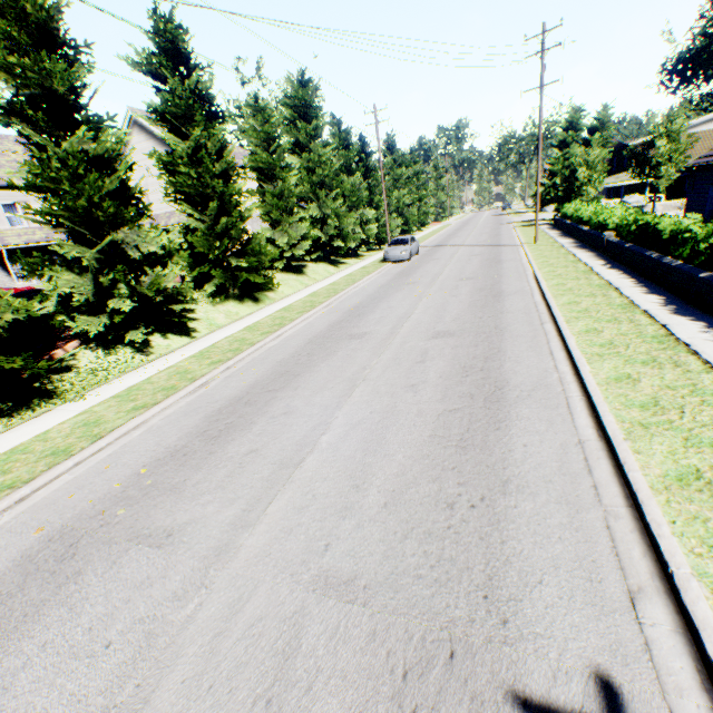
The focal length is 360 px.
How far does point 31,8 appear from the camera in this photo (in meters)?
9.04

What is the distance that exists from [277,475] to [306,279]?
60.7ft

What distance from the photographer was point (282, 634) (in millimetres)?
3324

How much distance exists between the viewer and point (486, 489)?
4625 mm

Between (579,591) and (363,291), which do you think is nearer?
(579,591)

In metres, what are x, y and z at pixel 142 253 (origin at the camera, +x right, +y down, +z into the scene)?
(-7.43, -3.57, 12.34)

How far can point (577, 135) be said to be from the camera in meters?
54.1

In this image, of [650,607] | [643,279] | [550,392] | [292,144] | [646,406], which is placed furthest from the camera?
[292,144]

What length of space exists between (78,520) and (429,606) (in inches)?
200

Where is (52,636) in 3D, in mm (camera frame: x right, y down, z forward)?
(-3084, 2846, 3621)

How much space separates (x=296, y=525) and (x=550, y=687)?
290cm

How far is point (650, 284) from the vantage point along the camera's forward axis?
11.7 metres

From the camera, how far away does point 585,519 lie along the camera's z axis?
13.2 feet

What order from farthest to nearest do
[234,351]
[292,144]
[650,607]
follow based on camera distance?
[292,144] → [234,351] → [650,607]

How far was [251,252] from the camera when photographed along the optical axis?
54.6ft

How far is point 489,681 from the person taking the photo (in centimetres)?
279

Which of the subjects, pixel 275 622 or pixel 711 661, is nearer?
pixel 711 661

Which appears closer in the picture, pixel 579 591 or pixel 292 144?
pixel 579 591

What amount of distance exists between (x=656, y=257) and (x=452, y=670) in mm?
14343

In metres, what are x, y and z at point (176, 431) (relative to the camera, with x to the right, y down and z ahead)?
(-3.67, 1.53, 7.27)

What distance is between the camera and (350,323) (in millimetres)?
12852

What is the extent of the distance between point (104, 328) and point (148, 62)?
1063 cm

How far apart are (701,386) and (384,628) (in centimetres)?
639
